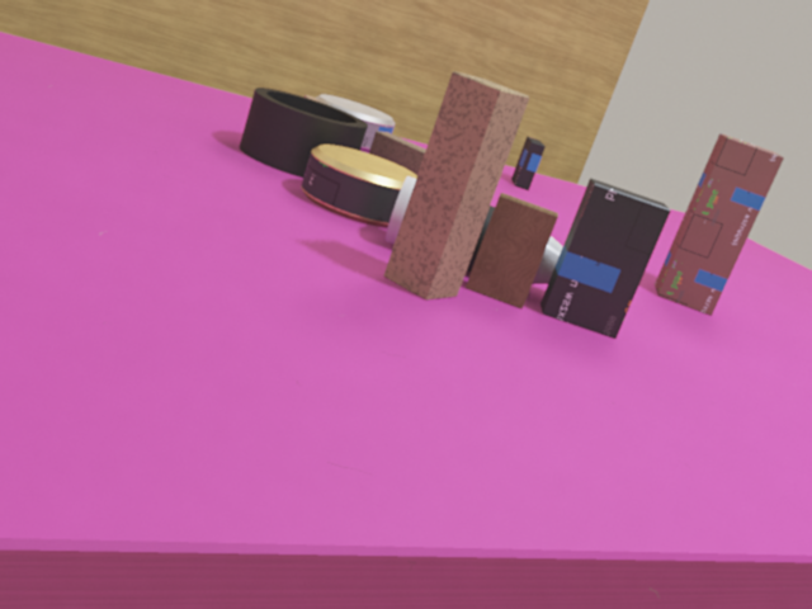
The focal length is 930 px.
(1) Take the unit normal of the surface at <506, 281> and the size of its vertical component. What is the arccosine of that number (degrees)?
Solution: 90°
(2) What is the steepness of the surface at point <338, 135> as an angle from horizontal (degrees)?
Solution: 90°
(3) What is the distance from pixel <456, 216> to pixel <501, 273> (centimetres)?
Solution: 7 cm
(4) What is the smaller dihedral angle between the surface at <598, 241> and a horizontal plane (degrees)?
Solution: 90°
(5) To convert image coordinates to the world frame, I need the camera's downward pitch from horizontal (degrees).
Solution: 17°
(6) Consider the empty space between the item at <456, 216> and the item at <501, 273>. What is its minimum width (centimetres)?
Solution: 2 cm
